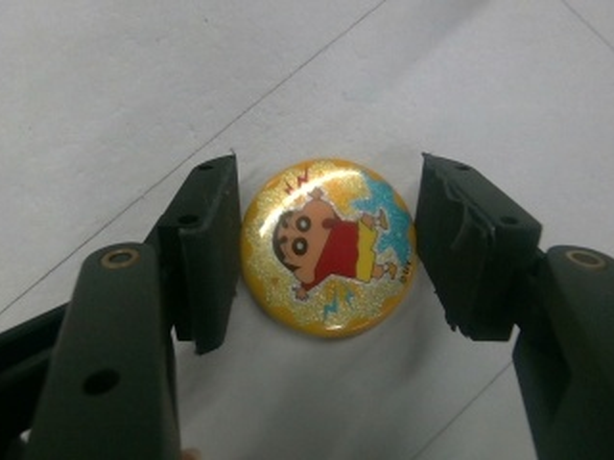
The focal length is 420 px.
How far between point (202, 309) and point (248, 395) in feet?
0.109

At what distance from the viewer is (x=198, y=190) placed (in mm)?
87

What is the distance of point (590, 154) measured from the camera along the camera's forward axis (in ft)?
0.365

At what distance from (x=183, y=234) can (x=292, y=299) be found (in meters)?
0.030

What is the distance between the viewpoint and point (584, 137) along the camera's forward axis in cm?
11.2

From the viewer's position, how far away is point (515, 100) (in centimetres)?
11.3

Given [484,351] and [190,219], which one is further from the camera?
[484,351]

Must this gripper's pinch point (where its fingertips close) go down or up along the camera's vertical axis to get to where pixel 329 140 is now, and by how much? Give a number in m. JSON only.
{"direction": "up", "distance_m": 0.019}

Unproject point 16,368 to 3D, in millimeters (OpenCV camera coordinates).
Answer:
(-47, 23, 66)

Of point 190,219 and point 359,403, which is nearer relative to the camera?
point 190,219

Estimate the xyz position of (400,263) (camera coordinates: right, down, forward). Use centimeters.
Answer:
(2.1, 0.8, 9.6)

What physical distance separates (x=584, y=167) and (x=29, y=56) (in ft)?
0.501

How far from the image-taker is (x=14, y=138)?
4.28 inches

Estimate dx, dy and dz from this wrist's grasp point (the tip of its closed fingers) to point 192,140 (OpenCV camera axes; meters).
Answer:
(-0.033, -0.019, 0.002)

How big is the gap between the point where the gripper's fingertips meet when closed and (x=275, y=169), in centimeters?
1.6

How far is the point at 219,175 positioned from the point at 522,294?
2.59 inches

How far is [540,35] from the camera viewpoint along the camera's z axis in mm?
116

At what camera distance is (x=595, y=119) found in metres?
0.113

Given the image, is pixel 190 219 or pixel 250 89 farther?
pixel 250 89

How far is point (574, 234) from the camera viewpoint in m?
0.108

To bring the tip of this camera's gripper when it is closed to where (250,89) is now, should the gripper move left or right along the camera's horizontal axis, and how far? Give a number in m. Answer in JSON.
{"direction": "left", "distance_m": 0.018}

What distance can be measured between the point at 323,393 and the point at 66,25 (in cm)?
12.0

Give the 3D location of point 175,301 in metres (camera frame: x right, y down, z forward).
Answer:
(-0.026, 0.014, 0.082)

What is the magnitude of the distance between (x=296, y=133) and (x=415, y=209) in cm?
3.7

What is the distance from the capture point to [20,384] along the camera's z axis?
6.5 centimetres
